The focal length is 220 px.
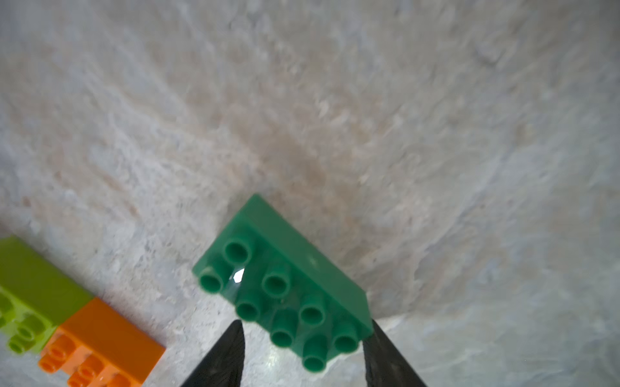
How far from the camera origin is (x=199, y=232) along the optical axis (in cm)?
9.7

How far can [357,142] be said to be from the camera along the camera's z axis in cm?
7.5

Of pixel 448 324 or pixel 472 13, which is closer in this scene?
pixel 472 13

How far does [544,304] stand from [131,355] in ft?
0.644

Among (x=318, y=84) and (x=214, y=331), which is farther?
(x=214, y=331)

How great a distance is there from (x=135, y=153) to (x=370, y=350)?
11.7 cm

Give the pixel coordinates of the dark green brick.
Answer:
(285, 294)

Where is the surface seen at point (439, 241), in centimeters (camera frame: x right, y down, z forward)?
(5.4, 1.3, 8.4)

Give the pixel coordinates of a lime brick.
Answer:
[30,294]

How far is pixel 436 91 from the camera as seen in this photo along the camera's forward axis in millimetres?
67

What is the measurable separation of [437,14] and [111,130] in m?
0.117

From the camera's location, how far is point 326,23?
6.5 cm

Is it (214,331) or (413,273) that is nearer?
(413,273)

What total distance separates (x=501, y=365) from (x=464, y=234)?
0.072 metres

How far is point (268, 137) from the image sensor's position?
7.8 cm

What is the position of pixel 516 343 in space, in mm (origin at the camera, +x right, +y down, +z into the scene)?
(97, 58, 97)

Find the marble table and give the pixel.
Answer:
[436, 134]

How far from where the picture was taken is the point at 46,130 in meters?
0.089

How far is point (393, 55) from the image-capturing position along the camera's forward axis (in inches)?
2.57

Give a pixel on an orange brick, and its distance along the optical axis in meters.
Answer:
(100, 338), 0.112 meters

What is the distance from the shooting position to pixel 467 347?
0.333 feet
